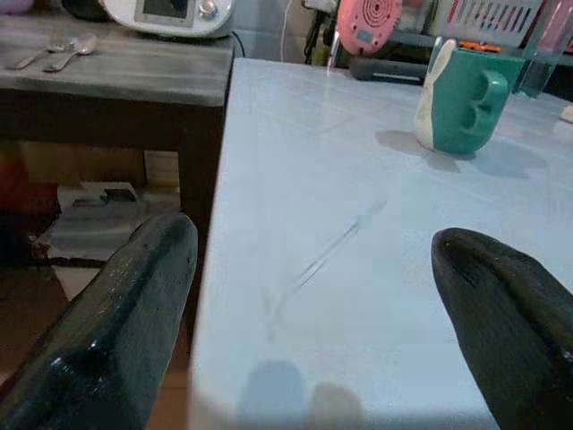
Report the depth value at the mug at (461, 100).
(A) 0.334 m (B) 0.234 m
(A)
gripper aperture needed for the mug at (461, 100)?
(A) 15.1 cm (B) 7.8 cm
(B)
